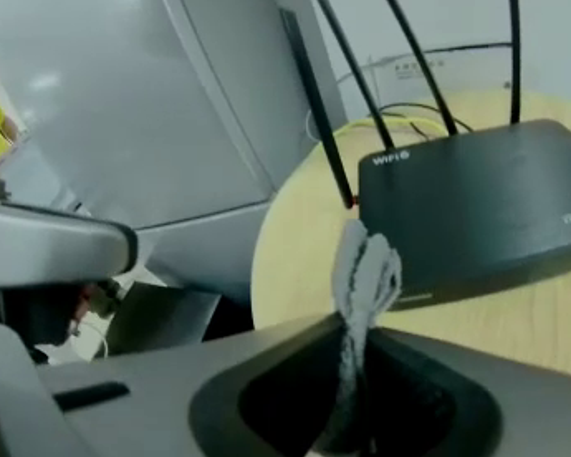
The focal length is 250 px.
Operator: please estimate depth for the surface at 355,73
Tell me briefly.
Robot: Looking through the camera, the surface at 355,73 is about 21.9 centimeters away.
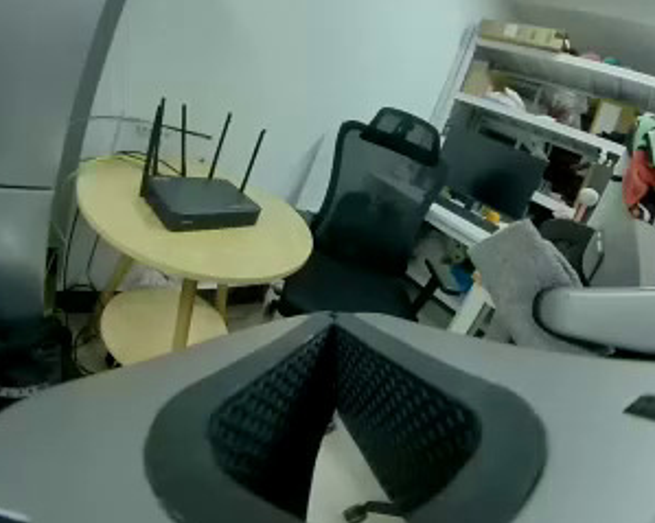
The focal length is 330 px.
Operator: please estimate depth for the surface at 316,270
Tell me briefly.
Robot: Looking through the camera, the surface at 316,270 is about 131.5 centimeters away.
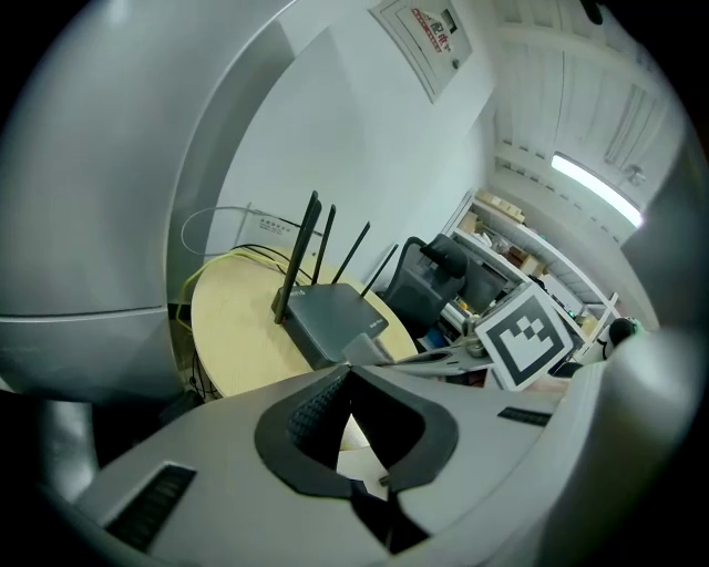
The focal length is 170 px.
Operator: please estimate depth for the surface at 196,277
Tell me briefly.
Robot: Looking through the camera, the surface at 196,277 is about 26.8 centimeters away.
